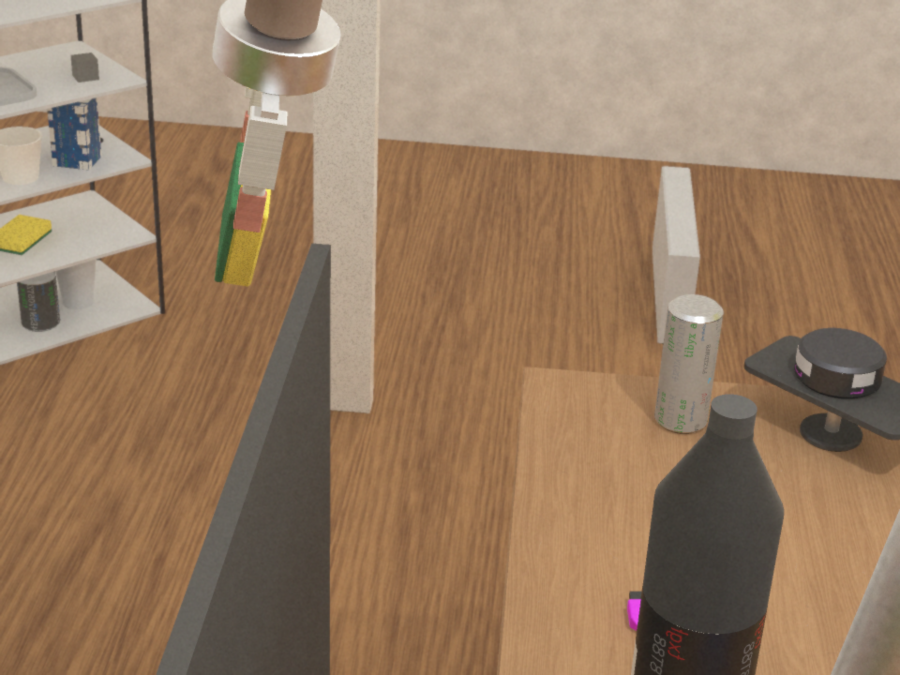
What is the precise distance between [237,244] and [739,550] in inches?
16.49

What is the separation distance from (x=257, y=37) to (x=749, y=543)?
468 mm

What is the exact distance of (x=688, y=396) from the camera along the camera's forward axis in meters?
1.535

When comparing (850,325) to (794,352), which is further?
(850,325)

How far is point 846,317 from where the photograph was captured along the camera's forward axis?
3.232 meters

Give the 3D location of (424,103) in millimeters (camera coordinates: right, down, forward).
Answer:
(-64, -579, 3880)

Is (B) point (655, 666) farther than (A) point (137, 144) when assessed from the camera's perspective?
No

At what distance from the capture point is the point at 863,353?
4.982 feet

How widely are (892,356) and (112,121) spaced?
2021mm

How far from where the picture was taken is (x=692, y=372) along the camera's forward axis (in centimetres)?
152.1

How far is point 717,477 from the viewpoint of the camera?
1.029 m

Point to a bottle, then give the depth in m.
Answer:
(711, 554), 1.036 m

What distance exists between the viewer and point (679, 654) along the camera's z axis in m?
1.084

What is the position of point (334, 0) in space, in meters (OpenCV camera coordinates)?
(-0.182, -0.529, 2.461)

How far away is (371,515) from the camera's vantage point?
2.584 metres

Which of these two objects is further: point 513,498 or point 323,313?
point 323,313

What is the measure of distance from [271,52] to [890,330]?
2.388 metres

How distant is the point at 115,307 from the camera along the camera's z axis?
10.284 ft
